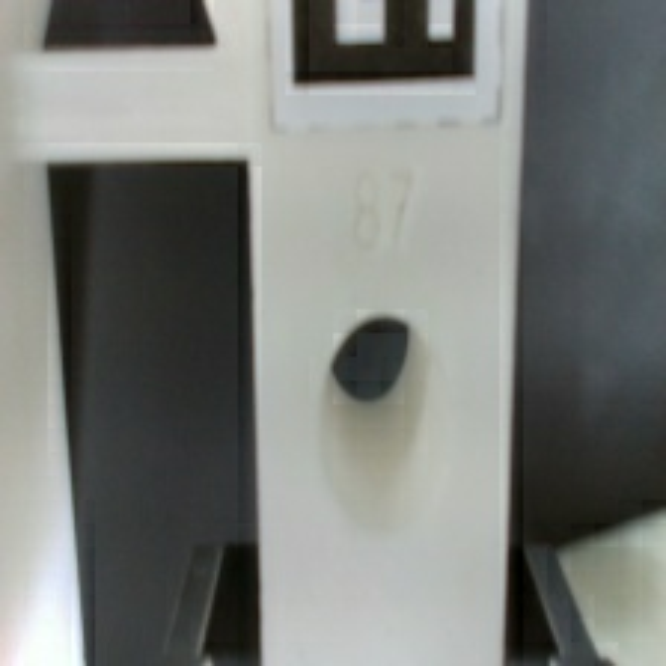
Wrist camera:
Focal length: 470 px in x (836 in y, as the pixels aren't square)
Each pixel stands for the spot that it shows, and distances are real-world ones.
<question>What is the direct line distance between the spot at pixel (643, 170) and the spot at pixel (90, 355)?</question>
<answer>0.165 m</answer>
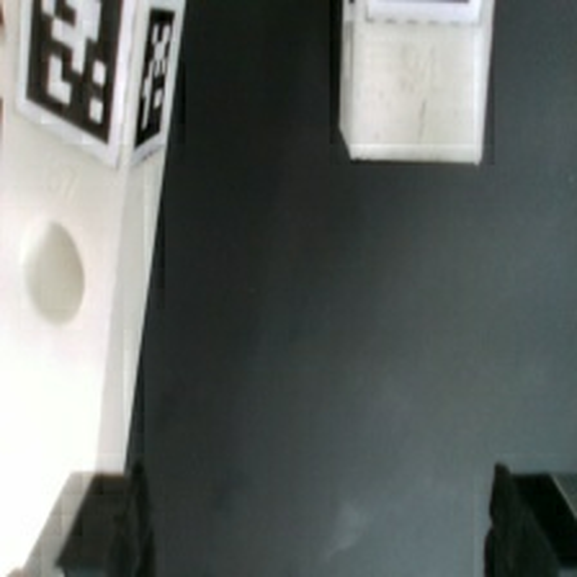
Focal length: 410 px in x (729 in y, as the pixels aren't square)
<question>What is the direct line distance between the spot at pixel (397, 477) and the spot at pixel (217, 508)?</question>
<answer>0.066 m</answer>
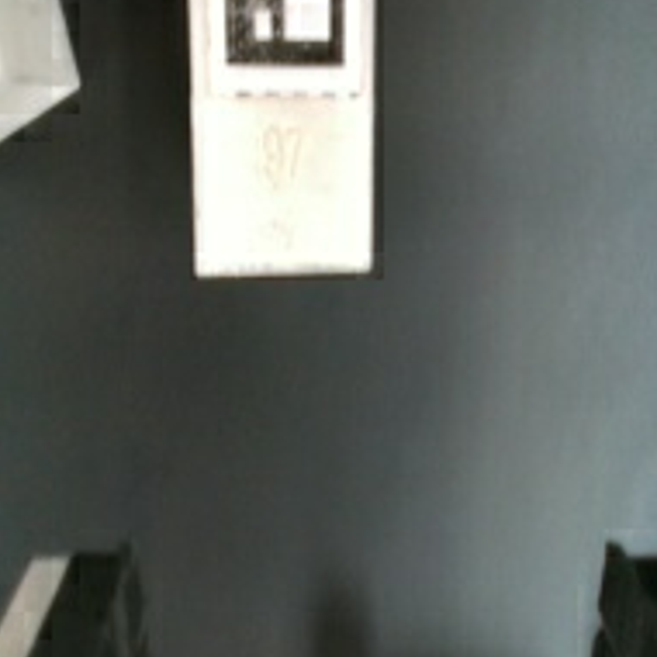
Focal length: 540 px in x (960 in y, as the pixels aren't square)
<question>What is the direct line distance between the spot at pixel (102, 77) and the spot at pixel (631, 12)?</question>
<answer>0.115 m</answer>
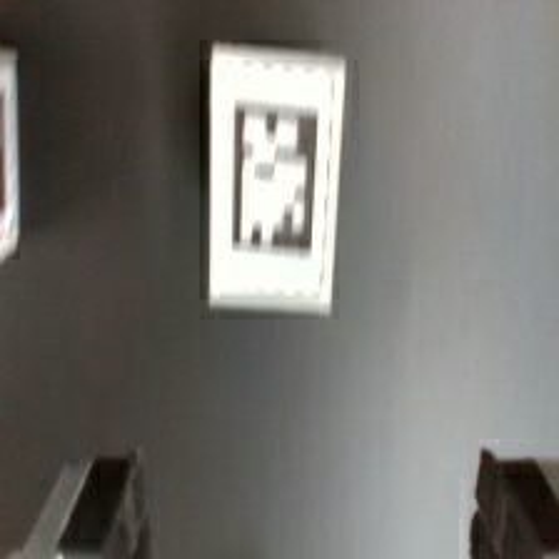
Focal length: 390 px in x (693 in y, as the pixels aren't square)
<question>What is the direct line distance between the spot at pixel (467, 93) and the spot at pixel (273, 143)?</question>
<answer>0.069 m</answer>
